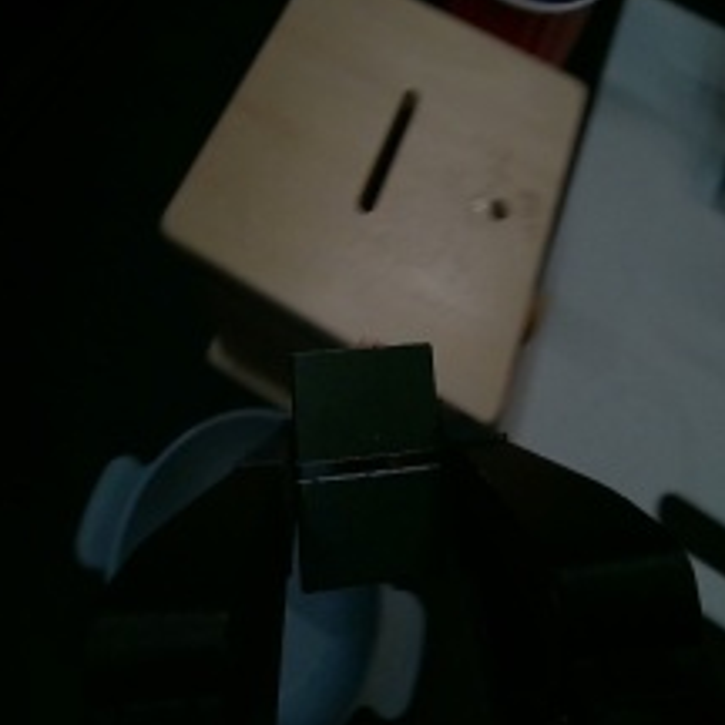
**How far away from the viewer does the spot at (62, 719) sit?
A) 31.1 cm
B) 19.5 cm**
A

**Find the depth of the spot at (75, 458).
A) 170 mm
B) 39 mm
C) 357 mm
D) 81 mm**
C

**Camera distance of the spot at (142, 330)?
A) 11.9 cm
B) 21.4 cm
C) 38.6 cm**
C

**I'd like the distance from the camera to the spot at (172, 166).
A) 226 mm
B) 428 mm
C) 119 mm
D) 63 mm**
B

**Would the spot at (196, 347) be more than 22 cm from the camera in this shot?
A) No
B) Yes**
B

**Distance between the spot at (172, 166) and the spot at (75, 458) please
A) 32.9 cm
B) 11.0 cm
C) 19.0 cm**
C

